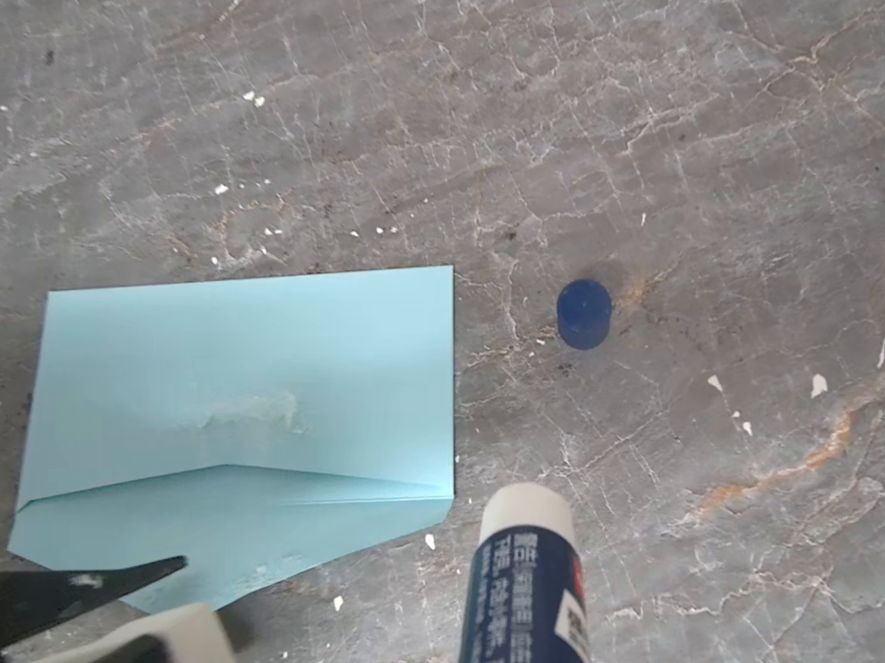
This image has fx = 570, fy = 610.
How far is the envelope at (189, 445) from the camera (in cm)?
29.4
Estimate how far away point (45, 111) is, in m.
0.328
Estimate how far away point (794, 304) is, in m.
0.274
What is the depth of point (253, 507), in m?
0.274
